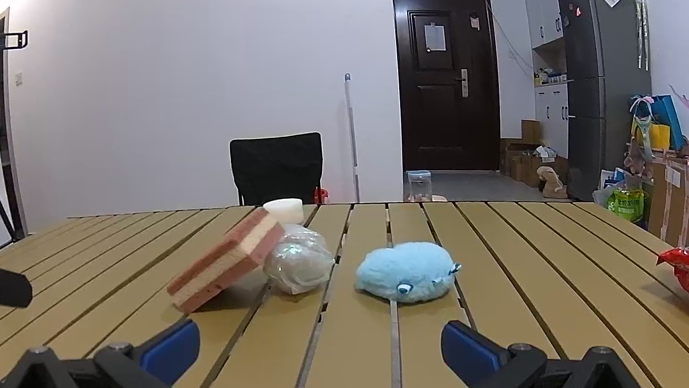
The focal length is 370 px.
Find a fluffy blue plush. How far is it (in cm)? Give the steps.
Location: (408, 272)
Endpoints: (356, 272), (455, 272)
Apparent span = 455 - 356 = 99 px
Real span ≈ 8.7 cm
Depth = focal length · real span / apparent span = 370 · 8.7 / 99 = 32.5 cm
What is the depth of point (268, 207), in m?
0.56
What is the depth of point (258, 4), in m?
1.64
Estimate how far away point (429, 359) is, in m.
0.23
